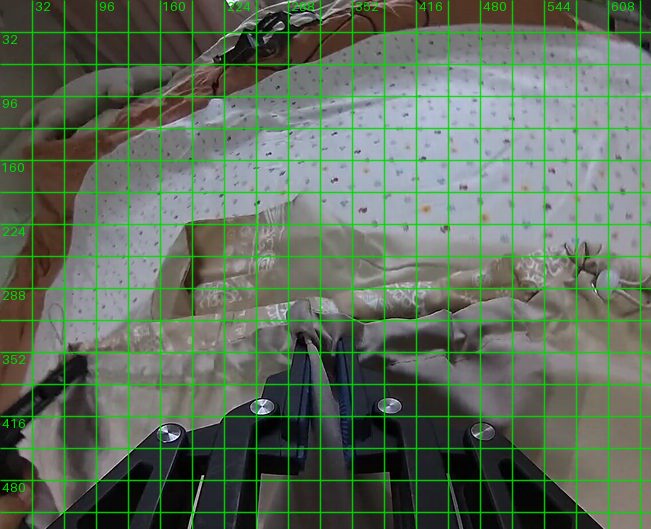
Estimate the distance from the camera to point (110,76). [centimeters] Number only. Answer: 68
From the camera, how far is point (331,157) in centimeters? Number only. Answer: 32
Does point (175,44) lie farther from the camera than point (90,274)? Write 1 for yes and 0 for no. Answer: 1
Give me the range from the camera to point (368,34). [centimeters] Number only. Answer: 40
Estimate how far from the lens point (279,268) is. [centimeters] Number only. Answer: 22
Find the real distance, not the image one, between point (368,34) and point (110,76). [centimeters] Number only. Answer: 87
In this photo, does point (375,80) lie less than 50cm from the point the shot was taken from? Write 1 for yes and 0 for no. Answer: 1
